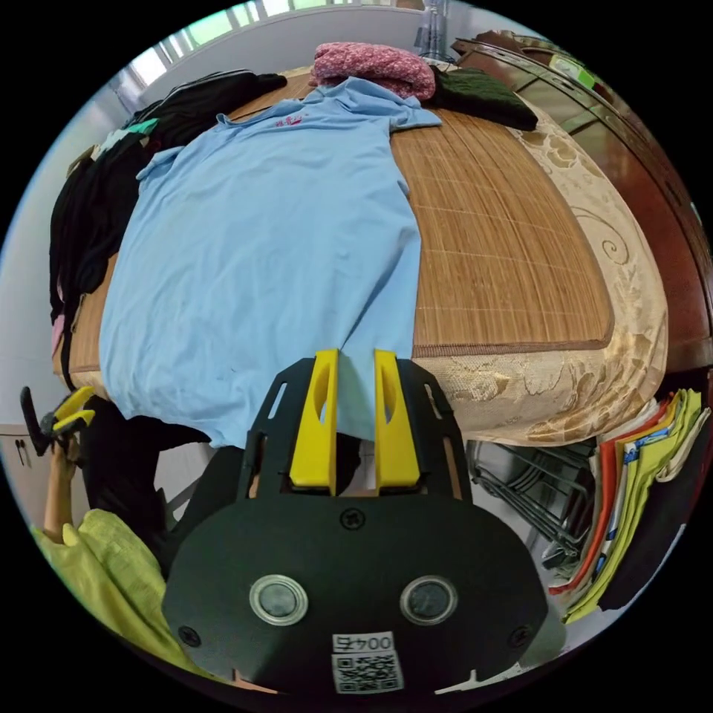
Input: How far does the camera sit from the surface at 255,256, in cm? Return JSON.
Output: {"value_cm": 19.2}
Input: Let me know the depth of the surface at 220,368. Use cm. Return JSON.
Output: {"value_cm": 18.2}
Input: So how far is the surface at 255,256 from the surface at 483,342, in cm? Return JSON.
Output: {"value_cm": 24.9}
Input: Check whether the distance from the camera to the surface at 476,326 is below 10 centimetres. Return JSON.
Output: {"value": false}
Input: At what distance from the camera does the surface at 484,215 appear, in cm? Return JSON.
Output: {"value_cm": 19.2}
Input: distance camera the surface at 443,322
Use cm. Return JSON.
Output: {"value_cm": 17.6}
